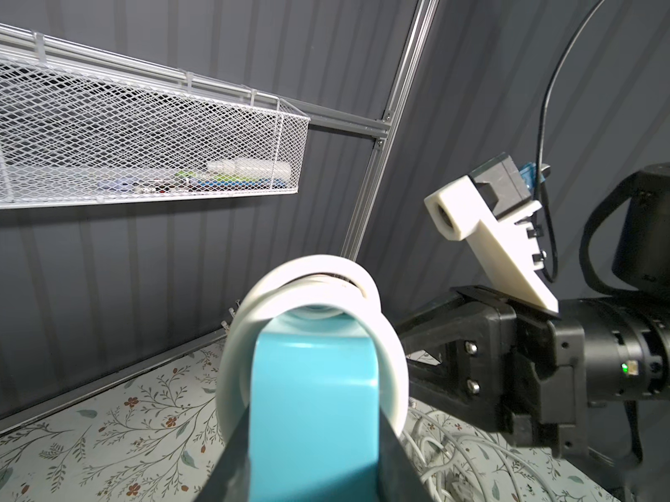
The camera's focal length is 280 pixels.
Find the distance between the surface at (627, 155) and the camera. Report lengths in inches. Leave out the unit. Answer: 20.2
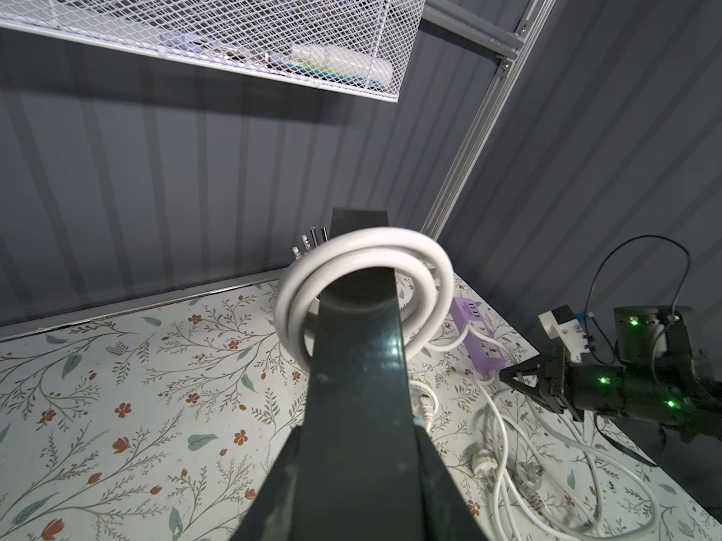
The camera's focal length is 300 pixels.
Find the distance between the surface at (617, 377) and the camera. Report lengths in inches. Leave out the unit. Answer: 14.5
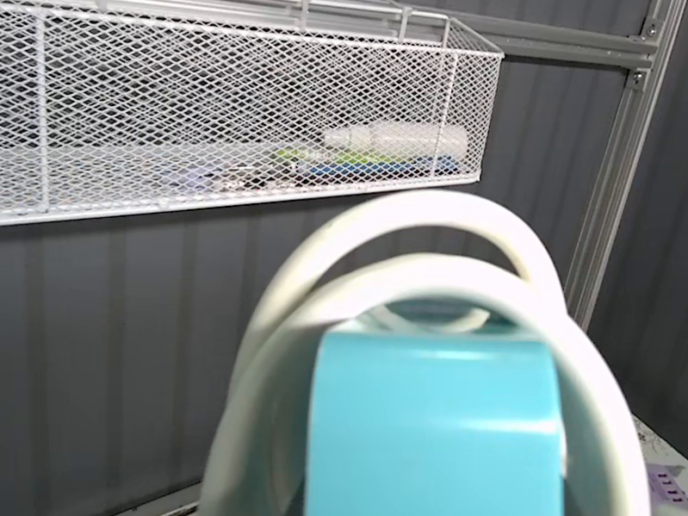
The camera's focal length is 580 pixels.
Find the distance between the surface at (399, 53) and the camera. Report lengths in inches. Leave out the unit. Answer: 18.1
